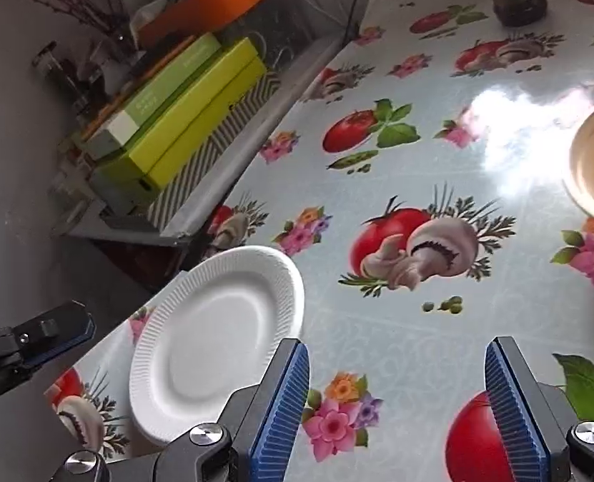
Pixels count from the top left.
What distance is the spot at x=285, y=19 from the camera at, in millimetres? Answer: 744 millimetres, roughly.
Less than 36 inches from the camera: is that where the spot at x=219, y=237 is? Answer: Yes
